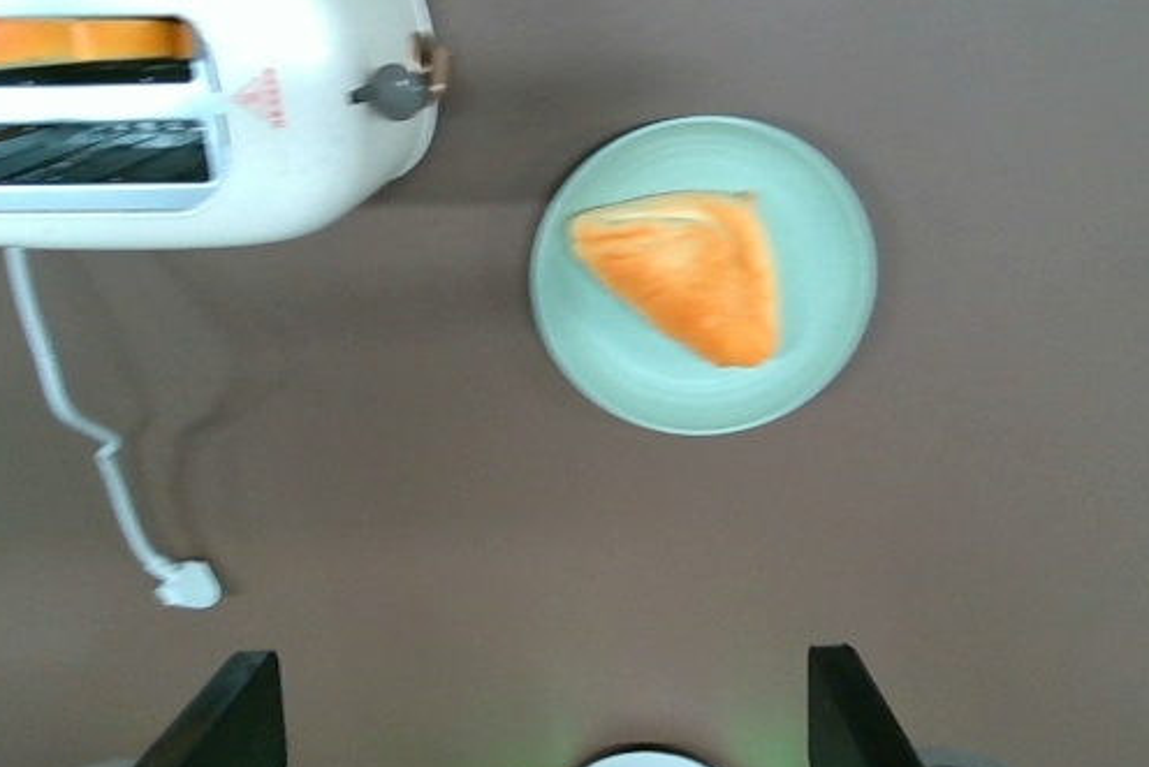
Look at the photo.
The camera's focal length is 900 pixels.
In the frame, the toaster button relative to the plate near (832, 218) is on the left.
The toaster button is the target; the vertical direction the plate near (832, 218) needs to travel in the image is up.
